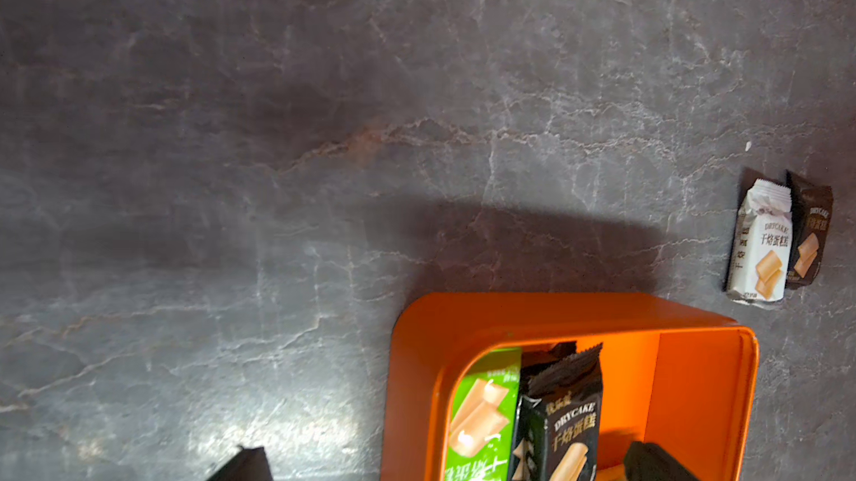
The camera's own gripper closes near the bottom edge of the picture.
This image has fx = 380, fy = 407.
[request] Along the direction of approach, how far does the black packet at (808, 236) lie ahead of the tips?
(A) 7.5 cm (B) 4.5 cm (C) 12.3 cm (D) 20.3 cm
[reply] (D) 20.3 cm
[request] I need to center on the white packet at (762, 249). Shift left or right?
(A) left (B) right
[reply] (B) right
[request] does the gripper need to shift left to line up with the black packet at (808, 236)
(A) Yes (B) No
[reply] (B) No
[request] Teleop check — nudging the hand 40 cm forward, would it still be short of the white packet at (762, 249)?
(A) No (B) Yes
[reply] (A) No
